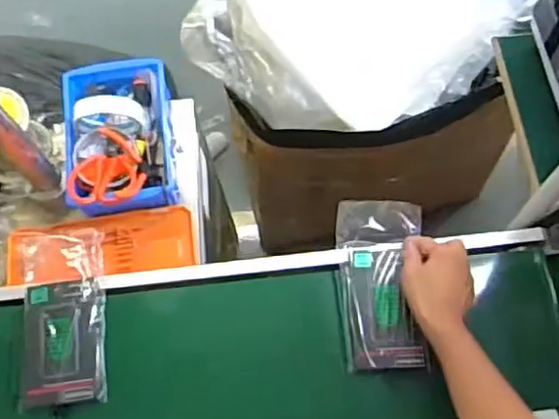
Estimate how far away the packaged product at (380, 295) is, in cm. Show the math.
Opposite edges: (377, 200), (384, 369)
True span ≈ 18.6 cm
Span in the image = √((384 − 377)² + (369 − 200)²) = 169 px
Focal length ≈ 630 px
Depth = focal length × true span / span in the image = 630 × 18.6 / 169 = 69.3 cm
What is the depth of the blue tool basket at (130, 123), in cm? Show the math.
Opposite edges: (119, 61), (119, 212)
True span ≈ 20.7 cm
Span in the image = 212 − 61 = 151 px
Depth = focal length × true span / span in the image = 630 × 20.7 / 151 = 86.4 cm
